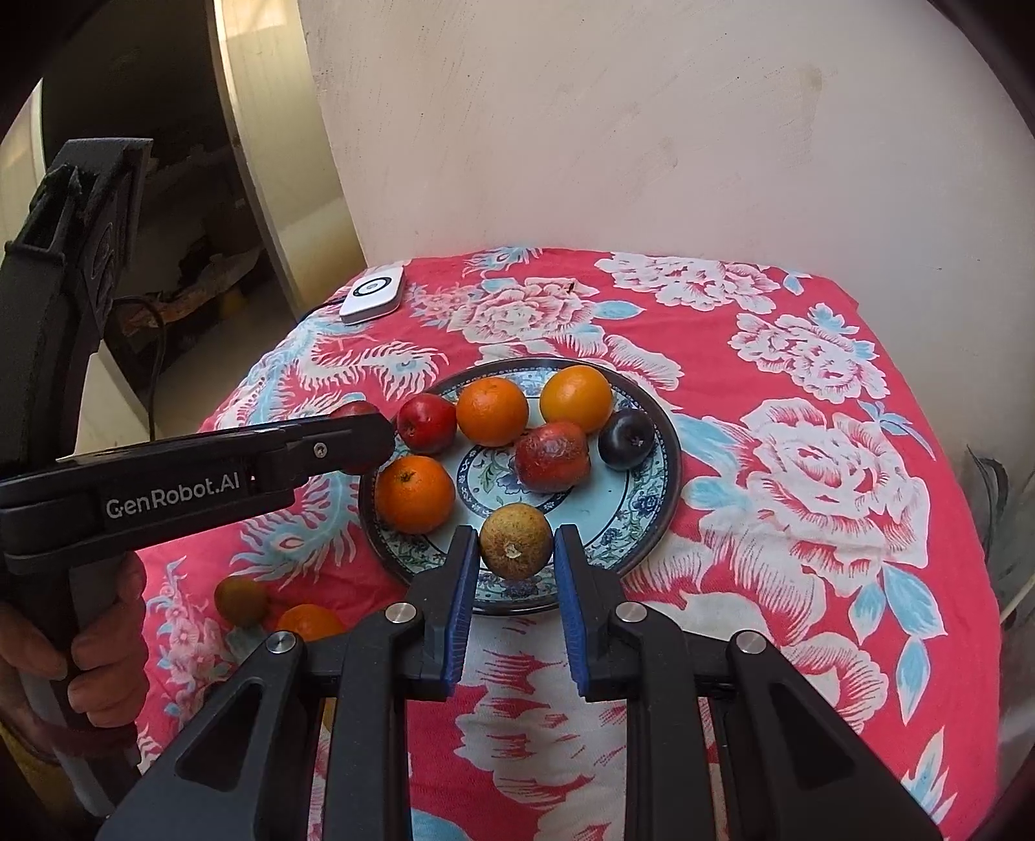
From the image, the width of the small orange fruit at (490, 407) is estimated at 0.034 meters.
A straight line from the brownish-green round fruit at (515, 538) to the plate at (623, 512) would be 0.064 meters long.
